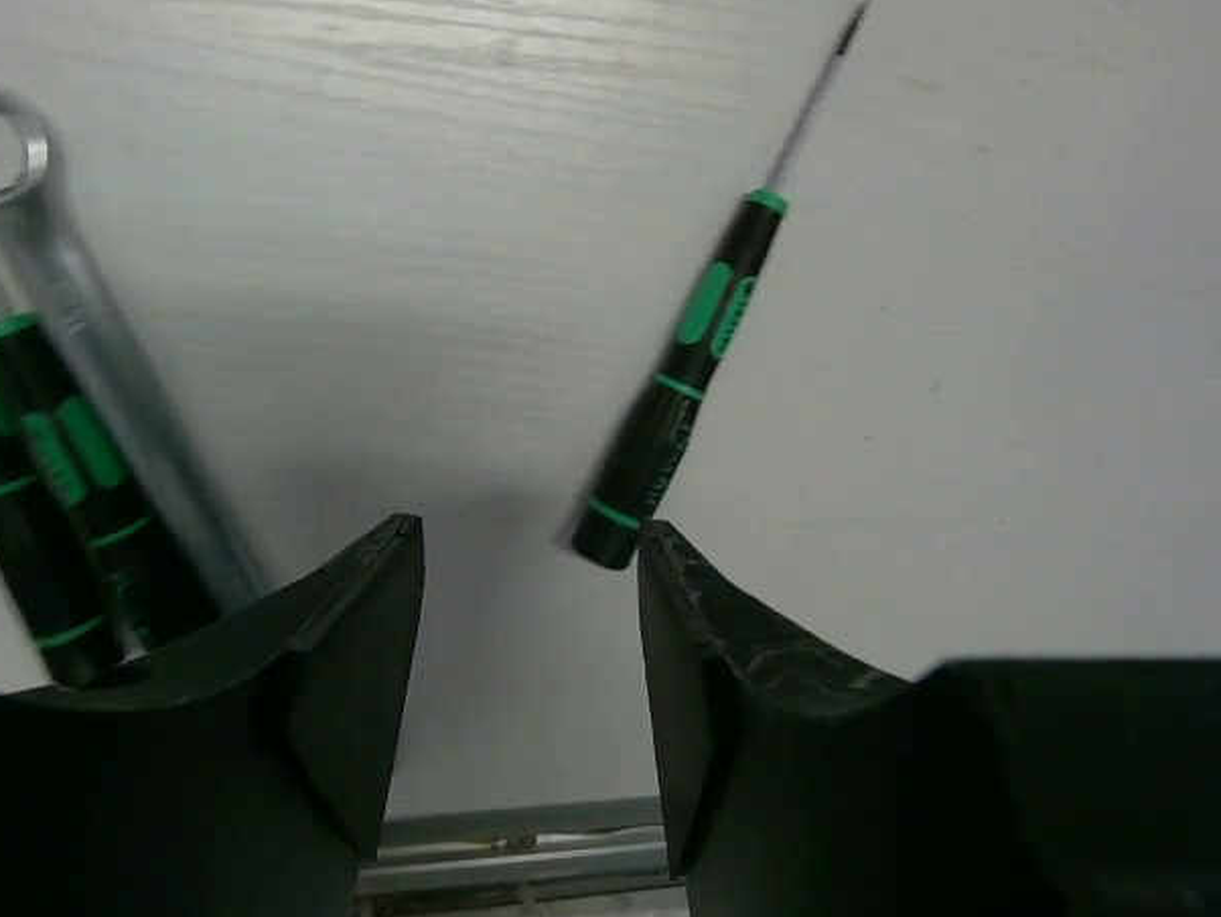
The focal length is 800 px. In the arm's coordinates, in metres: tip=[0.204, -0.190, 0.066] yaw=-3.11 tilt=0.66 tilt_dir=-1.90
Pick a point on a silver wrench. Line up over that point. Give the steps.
Silver wrench: at (65, 295)
Going straight down, the gripper lands at: (480, 454)
Offset right in the image ~ -0.087 m
Offset up in the image ~ 0.042 m
Image right, in the arm's axes = (cos(yaw), sin(yaw)) = (cos(-3.11), sin(-3.11)) = (-1.000, -0.032)
Image up, in the arm's axes = (-sin(yaw), cos(yaw)) = (0.032, -1.000)
Move = offset right * image right + offset up * image up = -0.087 * (-1.000, -0.032) + 0.042 * (0.032, -1.000) = (0.088, -0.039) m
New position = tip + move = (0.204, -0.190) + (0.088, -0.039) = (0.292, -0.229) m
Distance to move = sqrt(0.088**2 + (-0.039)**2) = 0.096 m
Lined up to begin with (within 0.02 m)? 0.096 >= 0.02, so no
